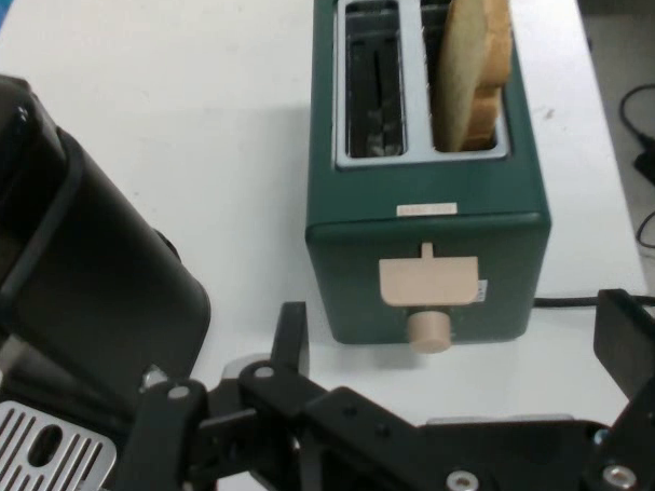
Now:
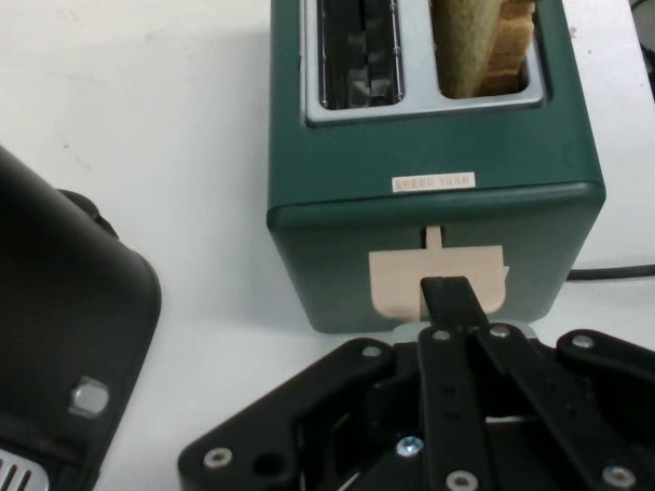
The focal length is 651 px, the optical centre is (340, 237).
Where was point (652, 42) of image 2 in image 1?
[644, 127]
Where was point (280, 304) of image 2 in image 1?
[307, 321]
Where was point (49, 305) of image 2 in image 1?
[132, 306]
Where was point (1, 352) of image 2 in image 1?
[99, 336]
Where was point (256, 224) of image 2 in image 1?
[290, 254]
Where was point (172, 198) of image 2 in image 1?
[221, 236]
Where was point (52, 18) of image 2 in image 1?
[128, 93]
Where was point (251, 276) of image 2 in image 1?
[284, 299]
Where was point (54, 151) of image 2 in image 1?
[127, 197]
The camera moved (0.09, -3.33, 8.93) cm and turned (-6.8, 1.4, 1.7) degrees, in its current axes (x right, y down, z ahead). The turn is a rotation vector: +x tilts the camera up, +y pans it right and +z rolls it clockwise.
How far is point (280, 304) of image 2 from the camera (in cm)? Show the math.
In image 1: (307, 321)
Lens distortion: small
Corrected for the turn = (307, 321) rotated by (6.8, -1.4, -1.7) degrees = (293, 245)
Disparity in y = 245 - 304 = -59 px
Pixels from centre = 245 - 237 = 8 px
Depth = (focal length × move down - pixels from centre × move ahead) / disparity = (651 × (-3.33) - 8 × 8.93) / (-59) = (-2167.83 - 71.44) / (-59) = -2239.27 / (-59) = 38.0 cm
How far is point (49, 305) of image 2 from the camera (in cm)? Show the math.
In image 1: (132, 306)
Lens distortion: small
Corrected for the turn = (132, 306) rotated by (6.8, -1.4, -1.7) degrees = (117, 235)
Disparity in y = 235 - 305 = -70 px
Pixels from centre = 235 - 237 = -2 px
Depth = (focal length × move down - pixels from centre × move ahead) / disparity = (651 × (-3.33) - (-2) × 8.93) / (-70) = (-2167.83 - (-17.86)) / (-70) = -2149.97 / (-70) = 30.7 cm
